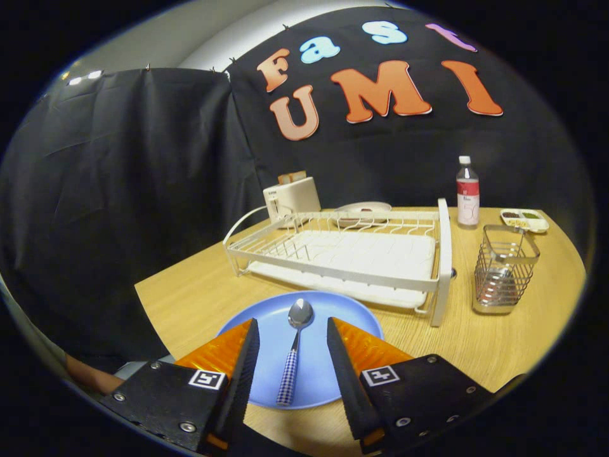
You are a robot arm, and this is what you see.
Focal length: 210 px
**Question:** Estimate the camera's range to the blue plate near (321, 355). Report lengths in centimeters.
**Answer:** 18.8 cm

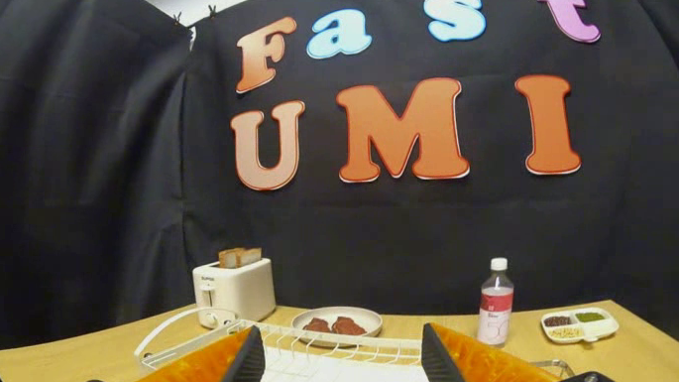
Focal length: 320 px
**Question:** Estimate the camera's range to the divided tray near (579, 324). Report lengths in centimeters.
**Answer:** 42.3 cm

